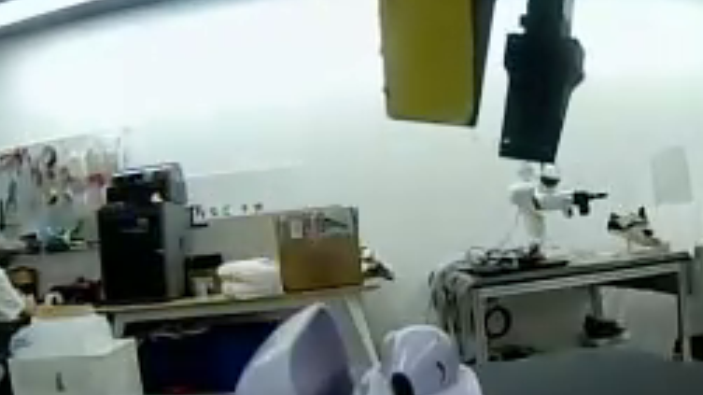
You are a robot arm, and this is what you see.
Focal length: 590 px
**Question:** gripper aperture needed for the earbud at (421, 357)?
**Answer:** Around 1.4 centimetres

**Question:** What distance is the earbud at (421, 357) from the camera at?
**Answer:** Around 10.9 centimetres

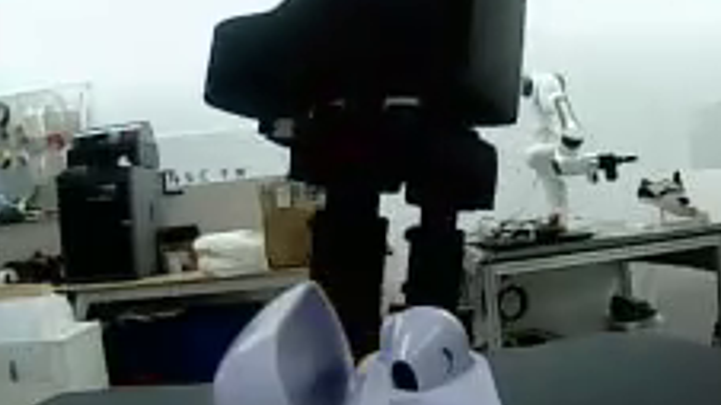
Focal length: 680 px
**Question:** What distance is the earbud at (425, 346) from the camera at?
**Answer:** Around 11.0 centimetres

